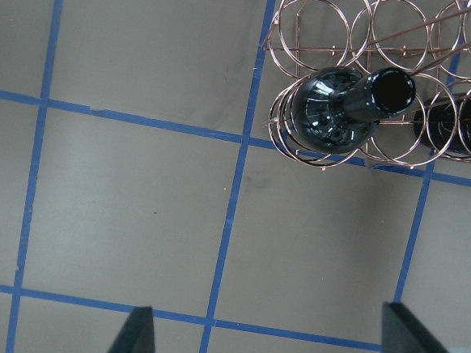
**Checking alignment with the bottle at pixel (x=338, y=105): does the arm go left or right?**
Right.

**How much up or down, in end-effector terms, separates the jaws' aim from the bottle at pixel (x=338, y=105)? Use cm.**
9.7 cm up.

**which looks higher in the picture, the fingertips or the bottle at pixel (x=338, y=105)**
The bottle at pixel (x=338, y=105).

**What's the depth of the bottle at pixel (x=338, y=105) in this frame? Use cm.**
26.9 cm.

